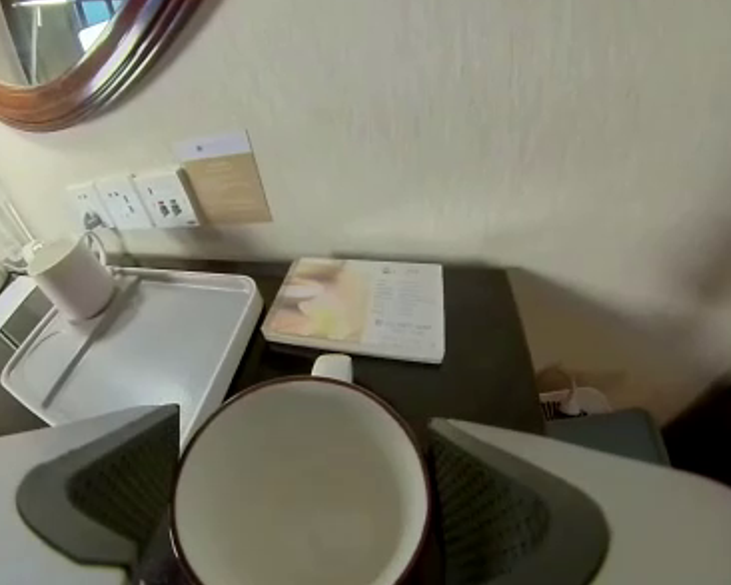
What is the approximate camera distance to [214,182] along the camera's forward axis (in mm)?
321

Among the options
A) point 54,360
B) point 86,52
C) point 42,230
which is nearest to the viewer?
point 86,52

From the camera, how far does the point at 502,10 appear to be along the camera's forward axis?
0.181 m

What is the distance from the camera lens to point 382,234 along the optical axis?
34.9 cm

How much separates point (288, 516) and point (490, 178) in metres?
0.312

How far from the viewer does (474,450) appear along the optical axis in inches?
2.92

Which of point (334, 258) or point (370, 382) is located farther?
point (334, 258)

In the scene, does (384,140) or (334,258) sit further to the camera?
(334,258)

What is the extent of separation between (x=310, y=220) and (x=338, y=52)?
0.187 m

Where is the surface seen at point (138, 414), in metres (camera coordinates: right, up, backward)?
(-0.061, -0.036, -0.067)

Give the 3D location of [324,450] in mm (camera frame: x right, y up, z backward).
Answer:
(-11, -49, -88)

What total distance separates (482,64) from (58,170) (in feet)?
2.046

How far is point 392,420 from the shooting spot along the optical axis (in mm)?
88

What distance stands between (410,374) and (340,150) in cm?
22.4

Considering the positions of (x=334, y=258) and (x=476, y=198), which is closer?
(x=476, y=198)

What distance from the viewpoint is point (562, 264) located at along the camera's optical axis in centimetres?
34.7

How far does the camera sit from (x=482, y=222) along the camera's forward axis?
324 mm

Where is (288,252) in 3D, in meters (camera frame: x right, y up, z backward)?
(-0.101, 0.052, -0.387)

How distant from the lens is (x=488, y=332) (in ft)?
0.962

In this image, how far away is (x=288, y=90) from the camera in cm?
24.3

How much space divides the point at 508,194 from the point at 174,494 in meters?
0.343

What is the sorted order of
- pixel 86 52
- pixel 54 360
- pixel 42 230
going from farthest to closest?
pixel 42 230 → pixel 54 360 → pixel 86 52

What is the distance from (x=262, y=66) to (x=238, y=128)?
0.072 meters
